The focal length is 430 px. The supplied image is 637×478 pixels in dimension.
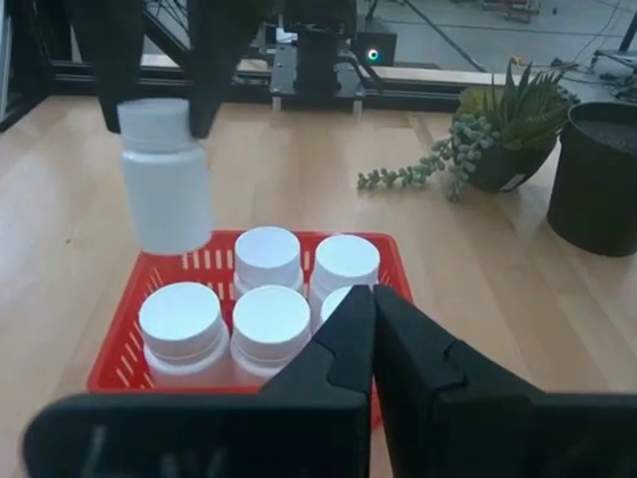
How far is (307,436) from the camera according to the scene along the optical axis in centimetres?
3.4

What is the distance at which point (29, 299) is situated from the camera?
0.971 ft

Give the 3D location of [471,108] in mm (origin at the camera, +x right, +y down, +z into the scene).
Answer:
(151, -129, 419)

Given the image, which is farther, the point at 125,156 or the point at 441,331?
the point at 125,156

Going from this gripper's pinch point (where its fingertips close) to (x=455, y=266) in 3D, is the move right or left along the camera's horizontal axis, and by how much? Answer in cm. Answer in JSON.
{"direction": "right", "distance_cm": 9.8}

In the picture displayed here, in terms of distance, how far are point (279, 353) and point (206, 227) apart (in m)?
0.082

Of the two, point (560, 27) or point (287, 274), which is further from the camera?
point (560, 27)

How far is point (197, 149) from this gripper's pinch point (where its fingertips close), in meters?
0.143

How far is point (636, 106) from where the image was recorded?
1.250 feet

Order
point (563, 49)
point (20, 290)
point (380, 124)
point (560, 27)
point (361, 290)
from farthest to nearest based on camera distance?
point (560, 27) > point (563, 49) > point (380, 124) > point (20, 290) > point (361, 290)

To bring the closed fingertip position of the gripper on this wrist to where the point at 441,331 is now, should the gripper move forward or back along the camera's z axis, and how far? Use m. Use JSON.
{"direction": "back", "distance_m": 0.032}

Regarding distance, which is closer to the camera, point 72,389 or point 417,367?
point 417,367

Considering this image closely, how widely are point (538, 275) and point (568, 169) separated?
3.72 inches

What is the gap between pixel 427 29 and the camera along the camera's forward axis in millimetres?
4019

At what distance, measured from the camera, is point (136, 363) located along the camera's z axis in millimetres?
211

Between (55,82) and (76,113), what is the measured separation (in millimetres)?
75

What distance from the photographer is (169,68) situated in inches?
23.69

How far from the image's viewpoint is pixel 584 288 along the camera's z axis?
33.3 centimetres

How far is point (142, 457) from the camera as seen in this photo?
3.5 cm

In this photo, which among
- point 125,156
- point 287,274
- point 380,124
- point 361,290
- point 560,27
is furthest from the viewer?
point 560,27

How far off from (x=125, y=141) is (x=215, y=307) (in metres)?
0.090

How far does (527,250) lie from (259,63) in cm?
53.4

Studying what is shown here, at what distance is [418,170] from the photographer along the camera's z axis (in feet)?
1.441

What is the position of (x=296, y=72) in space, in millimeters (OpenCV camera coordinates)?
(-29, -226, 585)

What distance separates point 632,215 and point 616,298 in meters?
0.067

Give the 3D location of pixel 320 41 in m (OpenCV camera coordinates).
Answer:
(0.003, -0.253, 0.551)

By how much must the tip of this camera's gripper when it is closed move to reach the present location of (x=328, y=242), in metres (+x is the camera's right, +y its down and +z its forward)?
(-0.008, -0.017, 0.143)
